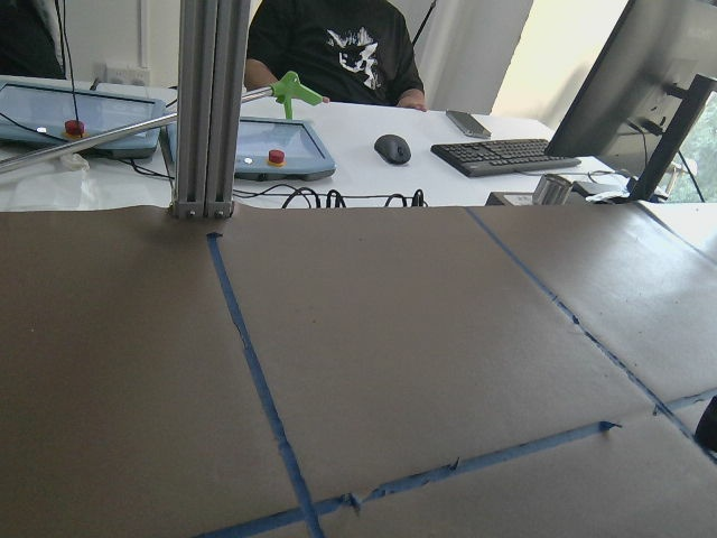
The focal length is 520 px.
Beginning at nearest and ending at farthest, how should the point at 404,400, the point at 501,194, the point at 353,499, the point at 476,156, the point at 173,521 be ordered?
1. the point at 173,521
2. the point at 353,499
3. the point at 404,400
4. the point at 501,194
5. the point at 476,156

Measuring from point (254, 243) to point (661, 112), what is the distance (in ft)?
3.135

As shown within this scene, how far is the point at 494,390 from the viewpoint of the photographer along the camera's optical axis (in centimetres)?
50.8

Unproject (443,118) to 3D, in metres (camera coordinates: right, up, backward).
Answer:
(0.239, 0.438, -1.486)

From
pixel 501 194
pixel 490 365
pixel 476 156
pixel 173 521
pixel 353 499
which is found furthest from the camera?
pixel 476 156

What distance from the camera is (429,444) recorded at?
439 mm

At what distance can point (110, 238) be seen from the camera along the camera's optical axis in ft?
1.831

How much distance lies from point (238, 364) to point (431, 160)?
2.852ft

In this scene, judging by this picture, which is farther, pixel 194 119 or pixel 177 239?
pixel 177 239

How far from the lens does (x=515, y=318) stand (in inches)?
24.04

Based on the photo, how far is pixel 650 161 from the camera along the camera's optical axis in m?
1.096

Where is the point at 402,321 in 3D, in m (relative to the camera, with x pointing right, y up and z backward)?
(0.047, -0.053, -0.560)

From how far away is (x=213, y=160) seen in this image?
0.575 metres

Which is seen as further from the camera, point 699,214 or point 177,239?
point 699,214

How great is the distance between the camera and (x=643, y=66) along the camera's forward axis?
0.960 metres

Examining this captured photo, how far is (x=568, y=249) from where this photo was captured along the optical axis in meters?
0.782

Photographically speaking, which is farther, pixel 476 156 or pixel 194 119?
pixel 476 156

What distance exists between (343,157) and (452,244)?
479 millimetres

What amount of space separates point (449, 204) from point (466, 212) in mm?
246

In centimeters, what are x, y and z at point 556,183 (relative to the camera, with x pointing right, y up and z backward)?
(35.8, 16.1, -94.8)

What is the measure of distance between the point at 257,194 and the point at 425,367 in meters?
0.505

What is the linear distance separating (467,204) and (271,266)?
59.1 cm

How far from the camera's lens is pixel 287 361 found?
47.7 centimetres
